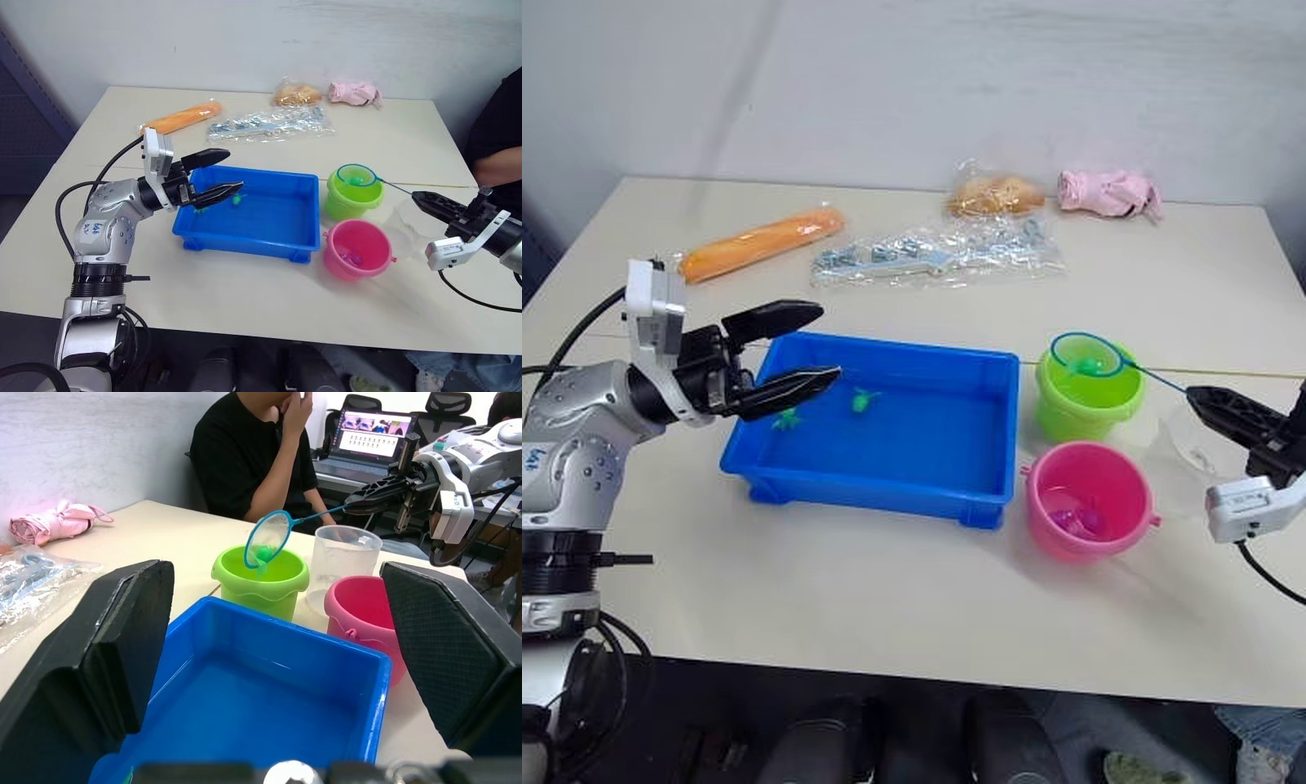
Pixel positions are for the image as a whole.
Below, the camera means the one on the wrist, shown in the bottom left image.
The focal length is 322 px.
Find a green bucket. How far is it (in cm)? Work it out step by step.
Location: (261, 582)
Edges: (215, 561), (303, 591)
Apparent size = √((303 - 215)² + (591 - 561)²) = 93 px
True size ≈ 11.0 cm
Distance from the camera = focal length × true size / apparent size = 322 × 11.0 / 93 = 38.1 cm
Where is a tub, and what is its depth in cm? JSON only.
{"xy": [269, 695], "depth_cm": 32.8}
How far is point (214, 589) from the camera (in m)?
0.498
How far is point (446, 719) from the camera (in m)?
0.068
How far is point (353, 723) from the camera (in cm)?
29.8
